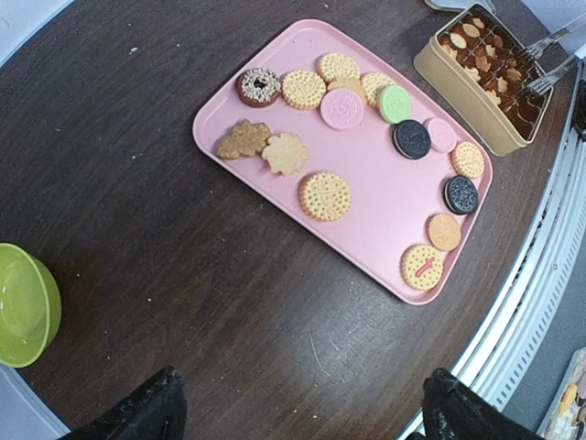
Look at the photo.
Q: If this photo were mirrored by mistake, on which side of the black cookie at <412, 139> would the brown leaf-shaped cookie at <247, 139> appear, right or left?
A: right
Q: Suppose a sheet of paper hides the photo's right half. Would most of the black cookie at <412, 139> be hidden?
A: yes
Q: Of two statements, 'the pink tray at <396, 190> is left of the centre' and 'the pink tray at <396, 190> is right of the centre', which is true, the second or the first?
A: the second
